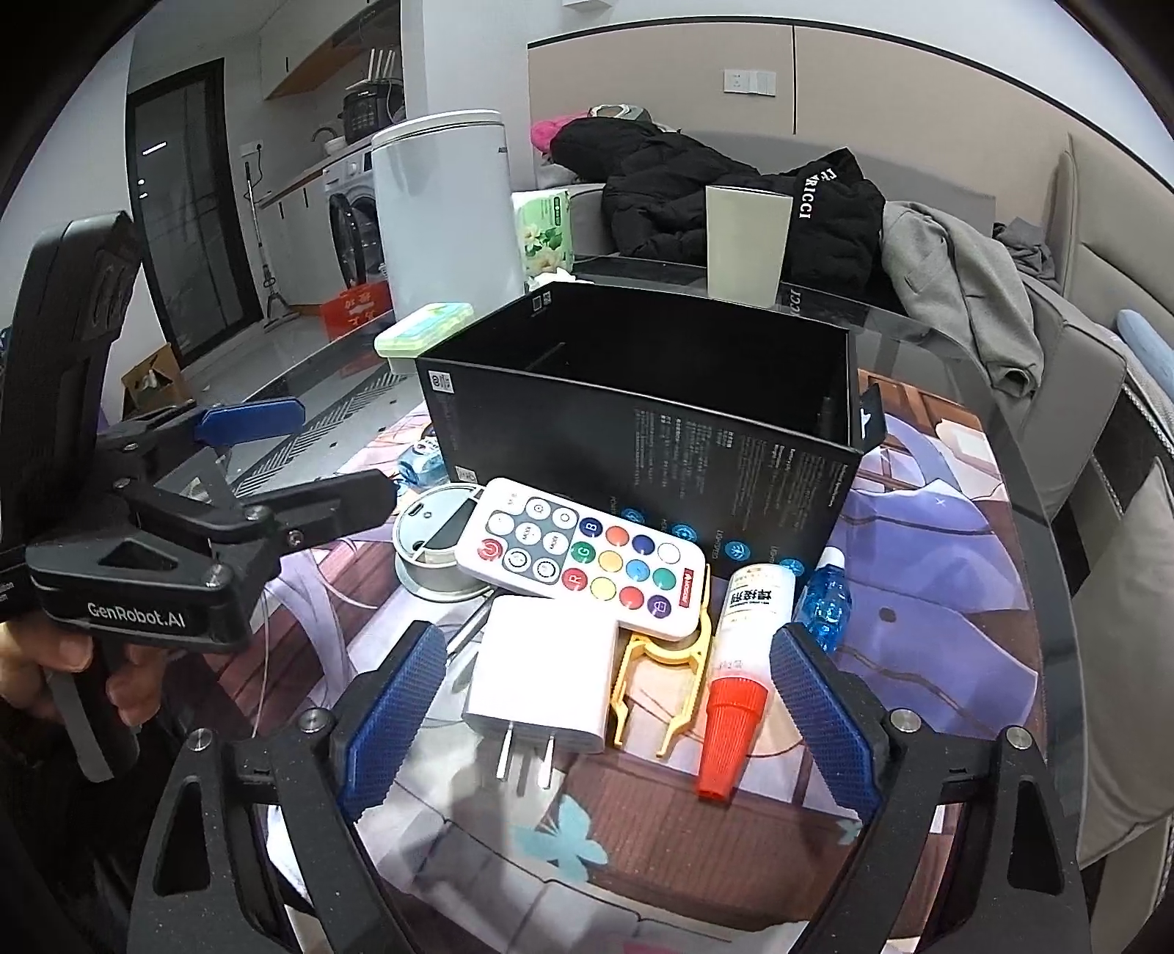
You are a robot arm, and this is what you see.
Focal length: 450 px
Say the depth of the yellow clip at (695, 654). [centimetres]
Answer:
approximately 15 cm
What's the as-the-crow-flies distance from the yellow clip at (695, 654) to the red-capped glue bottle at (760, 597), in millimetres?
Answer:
approximately 30 mm
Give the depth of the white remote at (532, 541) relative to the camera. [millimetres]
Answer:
approximately 153 mm
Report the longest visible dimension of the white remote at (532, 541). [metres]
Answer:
approximately 0.09 m
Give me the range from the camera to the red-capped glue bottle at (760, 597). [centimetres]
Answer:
approximately 15 cm
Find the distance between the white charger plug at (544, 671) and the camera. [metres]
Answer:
approximately 0.12 m
